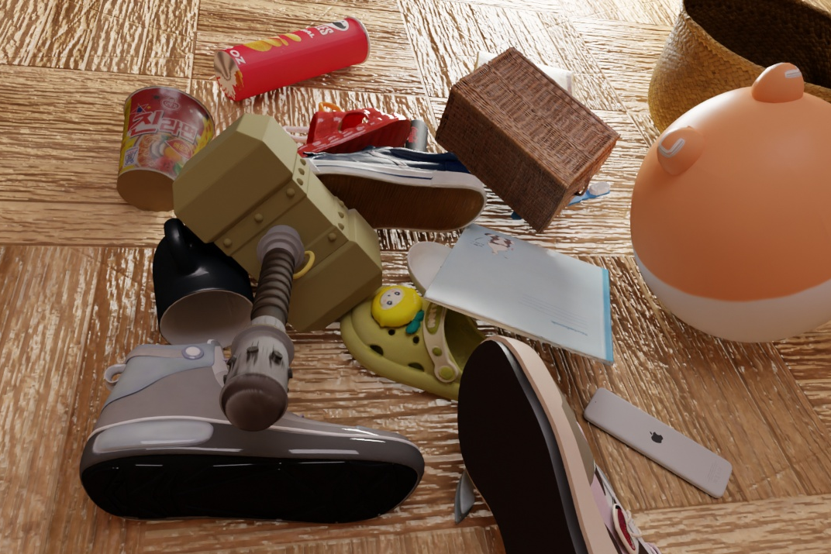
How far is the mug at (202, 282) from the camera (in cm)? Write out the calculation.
Edges: (176, 218), (176, 344)
True size across the view ≈ 11.5 cm
Size in the image = 344 − 218 = 126 px
Focal length ≈ 710 px
Depth = focal length × true size ÷ size in the image = 710 × 11.5 ÷ 126 = 64.8 cm
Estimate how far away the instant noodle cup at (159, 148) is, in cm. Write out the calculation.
Edges: (165, 86), (165, 211)
True size across the view ≈ 13.8 cm
Size in the image = 211 − 86 = 125 px
Depth = focal length × true size ÷ size in the image = 710 × 13.8 ÷ 125 = 78.4 cm
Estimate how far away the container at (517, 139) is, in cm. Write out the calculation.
Edges: (459, 79), (585, 189)
True size across the view ≈ 20.4 cm
Size in the image = √((585 − 459)² + (189 − 79)²) = 167 px
Depth = focal length × true size ÷ size in the image = 710 × 20.4 ÷ 167 = 86.7 cm
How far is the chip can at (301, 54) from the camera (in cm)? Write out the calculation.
Edges: (216, 78), (367, 31)
True size across the view ≈ 22.1 cm
Size in the image = √((367 − 216)² + (78 − 31)²) = 158 px
Depth = focal length × true size ÷ size in the image = 710 × 22.1 ÷ 158 = 99.3 cm
